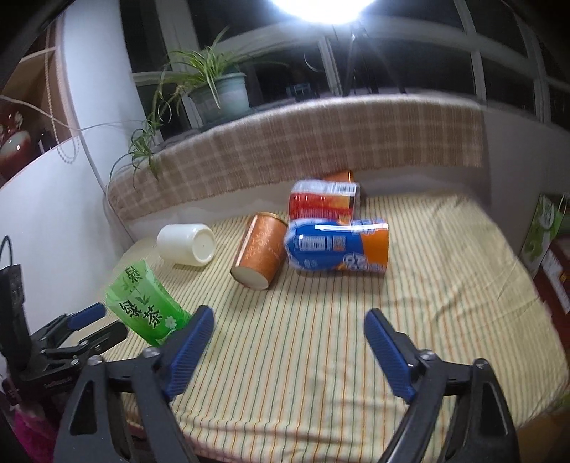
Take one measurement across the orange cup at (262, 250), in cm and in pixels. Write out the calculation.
True size ≈ 10.5 cm
Endpoints: (249, 287), (276, 215)
Size in pixels = √((276 − 249)² + (287 − 215)²) = 77 px
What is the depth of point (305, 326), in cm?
23.3
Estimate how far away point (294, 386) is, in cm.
18.0
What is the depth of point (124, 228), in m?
0.552
